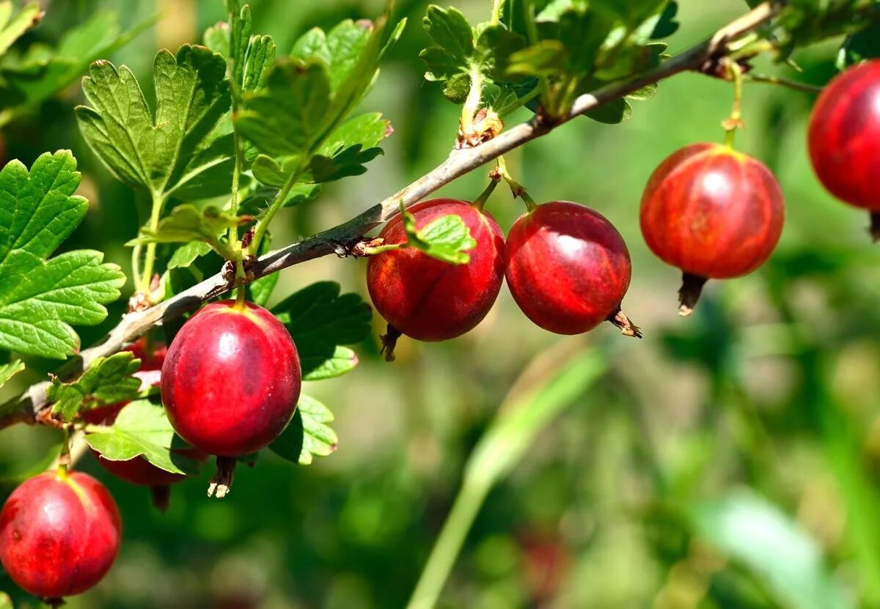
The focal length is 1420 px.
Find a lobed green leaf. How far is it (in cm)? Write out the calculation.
Location: (171, 126)
Edges: (86, 140), (229, 100)
Size in pixels = √((229 - 86)² + (140 - 100)²) = 148 px
Actual size ≈ 2.0 cm
Distance = focal length × actual size / size in pixels = 1420 × 2.0 / 148 = 19.2 cm
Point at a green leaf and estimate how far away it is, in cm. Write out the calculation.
Location: (313, 102)
Edges: (262, 181), (389, 5)
Size in pixels = √((389 - 262)² + (181 - 5)²) = 217 px
Actual size ≈ 2.6 cm
Distance = focal length × actual size / size in pixels = 1420 × 2.6 / 217 = 17.0 cm
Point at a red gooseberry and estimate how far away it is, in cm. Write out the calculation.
Location: (230, 382)
Edges: (218, 495), (241, 303)
Size in pixels = √((241 - 218)² + (495 - 303)²) = 193 px
Actual size ≈ 2.4 cm
Distance = focal length × actual size / size in pixels = 1420 × 2.4 / 193 = 17.7 cm
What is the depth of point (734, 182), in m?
0.175
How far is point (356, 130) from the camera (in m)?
0.189
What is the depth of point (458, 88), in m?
0.196
